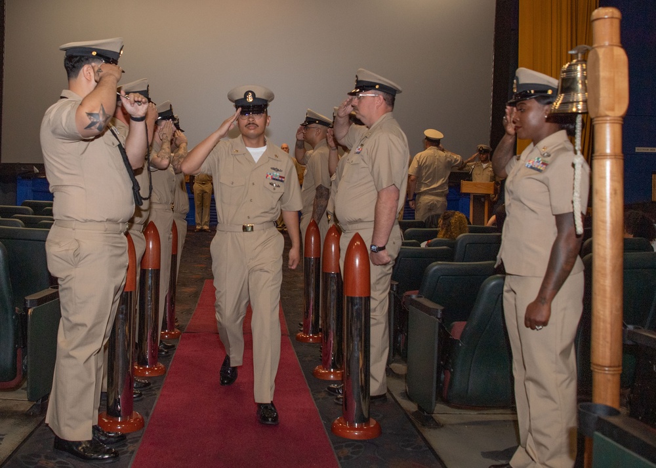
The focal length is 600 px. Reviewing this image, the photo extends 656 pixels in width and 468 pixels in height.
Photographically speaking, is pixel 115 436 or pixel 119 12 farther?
pixel 119 12

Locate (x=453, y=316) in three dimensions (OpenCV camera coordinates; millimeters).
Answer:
(604, 399, 2904)

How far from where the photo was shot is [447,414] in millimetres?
2855

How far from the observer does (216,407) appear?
9.43 feet

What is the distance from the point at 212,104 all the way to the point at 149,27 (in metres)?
1.53

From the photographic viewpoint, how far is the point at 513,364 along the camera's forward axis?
2156mm

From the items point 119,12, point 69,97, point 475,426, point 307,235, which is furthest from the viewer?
point 119,12

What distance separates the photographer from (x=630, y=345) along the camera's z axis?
2.28m

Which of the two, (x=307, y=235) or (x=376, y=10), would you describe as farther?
(x=376, y=10)

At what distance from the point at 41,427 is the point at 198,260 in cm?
487

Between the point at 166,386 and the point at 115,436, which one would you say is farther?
the point at 166,386

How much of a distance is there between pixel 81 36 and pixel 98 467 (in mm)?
8825

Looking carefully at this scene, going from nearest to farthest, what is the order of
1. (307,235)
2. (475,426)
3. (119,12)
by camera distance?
(475,426) < (307,235) < (119,12)

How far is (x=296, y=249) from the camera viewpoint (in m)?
3.12

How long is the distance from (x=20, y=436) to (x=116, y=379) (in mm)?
428

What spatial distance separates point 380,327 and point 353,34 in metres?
7.62

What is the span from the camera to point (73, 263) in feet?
7.12

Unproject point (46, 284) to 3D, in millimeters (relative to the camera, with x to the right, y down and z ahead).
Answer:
(-1368, 247, 2938)

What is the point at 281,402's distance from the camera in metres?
2.97

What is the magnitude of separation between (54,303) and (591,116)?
222 centimetres

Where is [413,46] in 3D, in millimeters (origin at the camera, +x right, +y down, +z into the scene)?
(1381, -3022, 9742)

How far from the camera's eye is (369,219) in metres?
2.90

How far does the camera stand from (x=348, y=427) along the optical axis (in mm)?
2545
